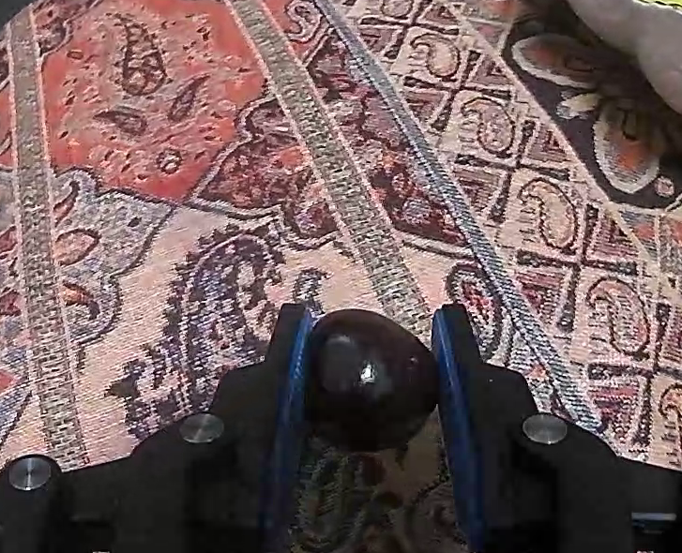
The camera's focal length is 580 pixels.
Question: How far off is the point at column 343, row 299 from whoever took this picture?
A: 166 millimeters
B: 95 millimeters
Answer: A

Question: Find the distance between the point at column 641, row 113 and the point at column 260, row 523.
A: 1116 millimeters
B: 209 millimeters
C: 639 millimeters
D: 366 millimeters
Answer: B

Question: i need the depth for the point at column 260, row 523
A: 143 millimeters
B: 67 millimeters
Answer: B

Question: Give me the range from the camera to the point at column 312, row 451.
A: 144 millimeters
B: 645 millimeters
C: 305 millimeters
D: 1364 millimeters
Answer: A

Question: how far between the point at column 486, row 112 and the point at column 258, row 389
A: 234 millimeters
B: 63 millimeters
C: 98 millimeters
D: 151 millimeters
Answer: D

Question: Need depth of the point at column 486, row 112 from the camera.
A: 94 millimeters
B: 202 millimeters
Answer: B

